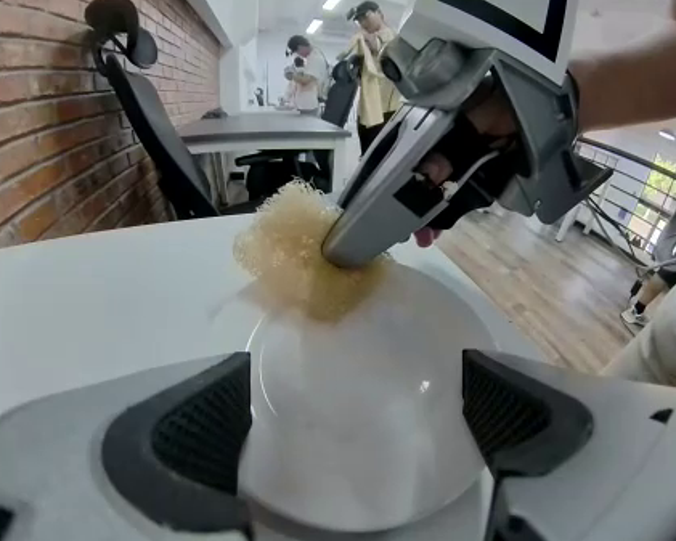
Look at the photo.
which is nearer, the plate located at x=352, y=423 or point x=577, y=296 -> The plate located at x=352, y=423.
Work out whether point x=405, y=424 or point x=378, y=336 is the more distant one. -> Point x=378, y=336.
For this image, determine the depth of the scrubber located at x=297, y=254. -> About 150 mm.
